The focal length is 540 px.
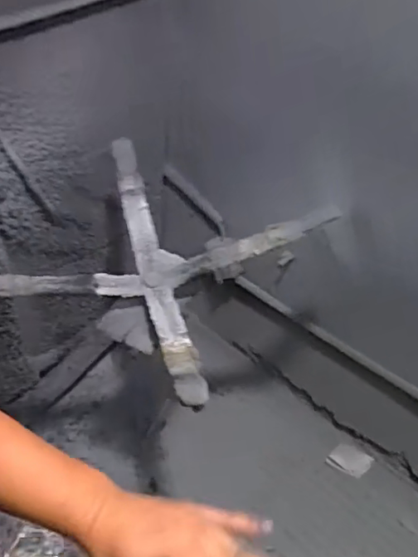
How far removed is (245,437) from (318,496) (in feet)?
0.926

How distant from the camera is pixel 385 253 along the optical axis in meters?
1.347

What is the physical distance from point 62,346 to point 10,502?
136.7 cm

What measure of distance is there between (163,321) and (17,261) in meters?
0.523

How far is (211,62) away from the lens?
43.35 inches

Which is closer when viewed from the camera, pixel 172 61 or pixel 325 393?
pixel 172 61

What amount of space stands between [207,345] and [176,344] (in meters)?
0.976

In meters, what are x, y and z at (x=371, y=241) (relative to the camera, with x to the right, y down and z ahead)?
(0.386, -0.084, 1.348)

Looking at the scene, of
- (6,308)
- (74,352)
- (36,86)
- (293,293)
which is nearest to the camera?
(36,86)

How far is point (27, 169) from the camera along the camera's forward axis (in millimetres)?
1218

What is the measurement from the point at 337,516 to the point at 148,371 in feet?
2.383

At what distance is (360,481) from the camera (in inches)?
63.67

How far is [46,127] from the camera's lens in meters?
1.207

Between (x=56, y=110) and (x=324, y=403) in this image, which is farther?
(x=324, y=403)

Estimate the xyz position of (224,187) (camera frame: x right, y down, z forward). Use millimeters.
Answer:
(39, -243, 1504)

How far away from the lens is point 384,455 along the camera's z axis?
161.7cm

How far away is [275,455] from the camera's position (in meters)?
1.660

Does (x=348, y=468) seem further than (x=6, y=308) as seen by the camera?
Yes

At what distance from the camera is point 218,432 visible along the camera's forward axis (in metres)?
1.734

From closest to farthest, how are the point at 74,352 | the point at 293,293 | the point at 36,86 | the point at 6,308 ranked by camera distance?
the point at 36,86, the point at 6,308, the point at 293,293, the point at 74,352

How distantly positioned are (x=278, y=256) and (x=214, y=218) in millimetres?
251

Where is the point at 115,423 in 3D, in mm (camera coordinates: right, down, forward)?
(-287, 446, 1619)

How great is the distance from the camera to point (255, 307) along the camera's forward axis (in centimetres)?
168.7
